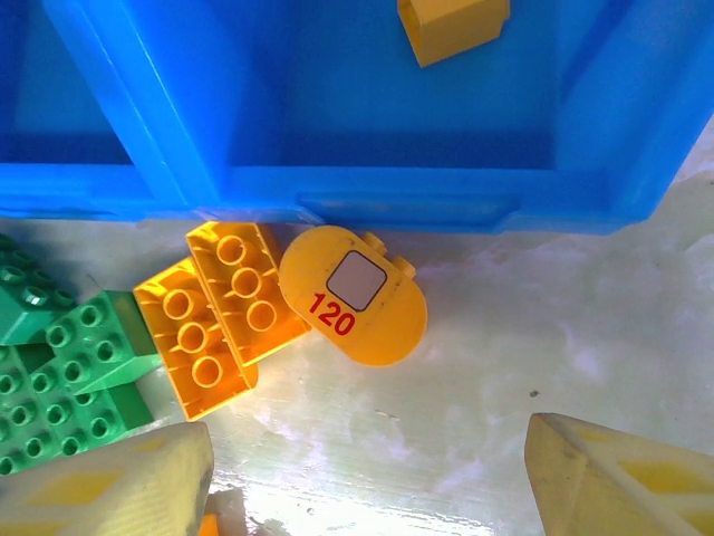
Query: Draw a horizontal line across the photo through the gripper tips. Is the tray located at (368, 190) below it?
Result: No.
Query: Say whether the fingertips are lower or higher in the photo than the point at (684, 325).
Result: Lower.
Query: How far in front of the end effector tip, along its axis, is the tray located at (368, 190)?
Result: 7.5 cm.
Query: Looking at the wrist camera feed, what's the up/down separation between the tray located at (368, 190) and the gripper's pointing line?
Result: Up by 3.5 cm.
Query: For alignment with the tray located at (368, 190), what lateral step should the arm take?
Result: Right by 0.1 cm.
